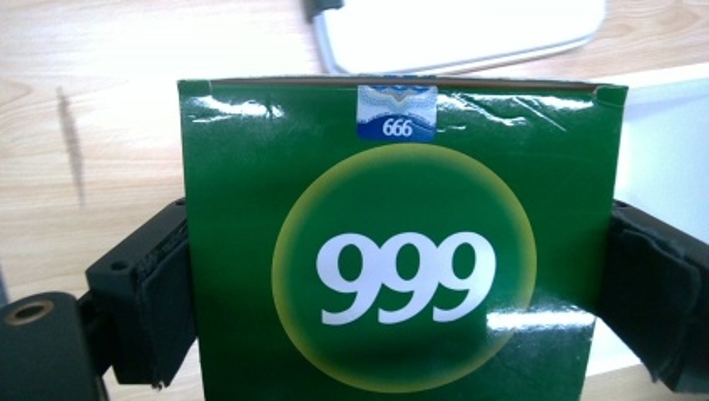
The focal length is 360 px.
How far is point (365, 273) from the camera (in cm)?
7.4
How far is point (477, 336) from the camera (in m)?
0.078
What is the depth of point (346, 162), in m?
0.070
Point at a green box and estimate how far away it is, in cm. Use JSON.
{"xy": [400, 197], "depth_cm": 7.2}
